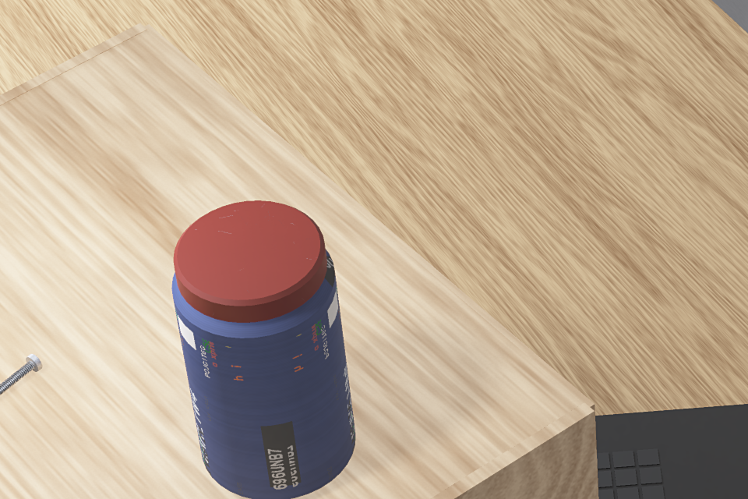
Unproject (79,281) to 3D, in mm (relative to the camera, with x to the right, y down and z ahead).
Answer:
(-159, 17, 1539)

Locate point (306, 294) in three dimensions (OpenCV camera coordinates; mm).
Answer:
(-31, 21, 1327)

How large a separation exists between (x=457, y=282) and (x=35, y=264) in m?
0.855

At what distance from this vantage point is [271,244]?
1341 millimetres

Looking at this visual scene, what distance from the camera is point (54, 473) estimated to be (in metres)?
1.437

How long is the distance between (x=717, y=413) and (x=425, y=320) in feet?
2.522

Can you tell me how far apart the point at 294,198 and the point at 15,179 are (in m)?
0.162

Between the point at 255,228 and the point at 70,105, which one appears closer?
the point at 255,228

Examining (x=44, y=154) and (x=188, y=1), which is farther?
(x=188, y=1)

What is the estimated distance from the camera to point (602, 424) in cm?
222.1

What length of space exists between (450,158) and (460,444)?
106.6 cm

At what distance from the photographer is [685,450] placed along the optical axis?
2.195 meters

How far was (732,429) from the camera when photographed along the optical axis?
2.206 metres

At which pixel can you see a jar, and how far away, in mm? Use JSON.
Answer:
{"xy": [263, 349], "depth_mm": 1331}

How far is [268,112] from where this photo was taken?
8.351 ft

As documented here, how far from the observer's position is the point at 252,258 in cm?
133.5

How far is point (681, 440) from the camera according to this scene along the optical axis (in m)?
2.202

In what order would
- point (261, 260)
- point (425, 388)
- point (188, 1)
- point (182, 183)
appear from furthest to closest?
point (188, 1), point (182, 183), point (425, 388), point (261, 260)
